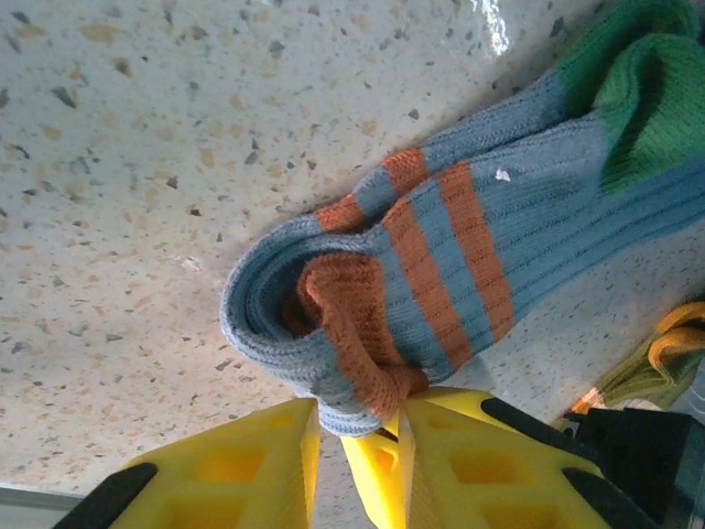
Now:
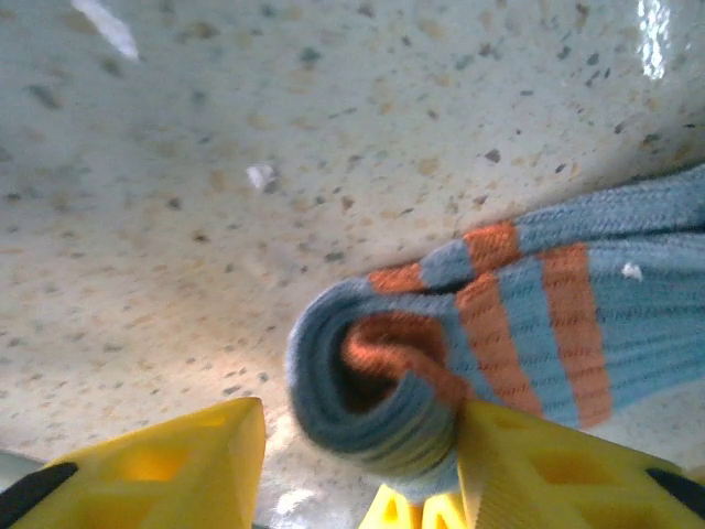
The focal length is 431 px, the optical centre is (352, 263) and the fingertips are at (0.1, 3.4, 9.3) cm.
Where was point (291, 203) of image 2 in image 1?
[267, 171]
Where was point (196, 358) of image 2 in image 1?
[191, 336]
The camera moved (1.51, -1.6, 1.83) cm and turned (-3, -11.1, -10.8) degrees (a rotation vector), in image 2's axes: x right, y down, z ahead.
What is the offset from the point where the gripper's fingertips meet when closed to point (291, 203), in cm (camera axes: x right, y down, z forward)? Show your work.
Same point in image 1: (267, 171)
Lens distortion: small
Corrected for the turn = (267, 171) rotated by (3, 11.1, 10.8) degrees = (371, 142)
Disparity in x = 371 − 291 = 80 px
Pixels from centre = 371 − 352 = 19 px
Depth = (focal length × move right − pixels from centre × move ahead) / disparity = (431 × 1.51 − 19 × 1.83) / 80 = (650.81 − 34.77) / 80 = 616.04 / 80 = 7.7 cm
Right of the camera = (x − centre x) × depth / focal length = (291 − 352) × 7.7 / 431 = -1.1 cm
Down from the camera = (y − centre y) × depth / focal length = (203 − 263) × 7.7 / 431 = -1.1 cm
From the fingertips = (right, down, depth) − fingertips = (-1.1, -1.1, 7.7) − (0.1, 3.4, 9.3) = (-1.2, -4.5, -1.6) cm
Would closing now pinch that exact spot? no
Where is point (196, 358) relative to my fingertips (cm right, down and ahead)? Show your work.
Same point in image 1: (191, 336)
Lens distortion: small
Corrected for the turn = (191, 336) rotated by (3, 11.1, 10.8) degrees = (273, 288)
Disparity in x = 273 − 196 = 77 px
Pixels from centre = 273 − 352 = -79 px
Depth = (focal length × move right − pixels from centre × move ahead) / disparity = (431 × 1.51 − (-79) × 1.83) / 77 = (650.81 − (-144.57)) / 77 = 795.38 / 77 = 10.3 cm
Right of the camera = (x − centre x) × depth / focal length = (196 − 352) × 10.3 / 431 = -3.7 cm
Down from the camera = (y − centre y) × depth / focal length = (358 − 263) × 10.3 / 431 = 2.3 cm
From the fingertips = (right, down, depth) − fingertips = (-3.7, 2.3, 10.3) − (0.1, 3.4, 9.3) = (-3.8, -1.1, 1.0) cm
Would closing now pinch that exact spot? maybe
